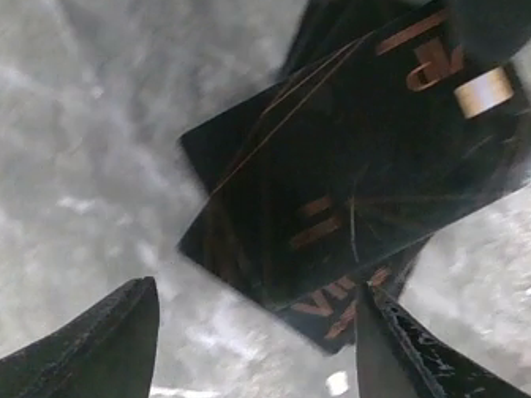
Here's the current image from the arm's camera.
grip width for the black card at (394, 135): 0.054 m
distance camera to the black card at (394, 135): 0.176 m
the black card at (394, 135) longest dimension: 0.097 m
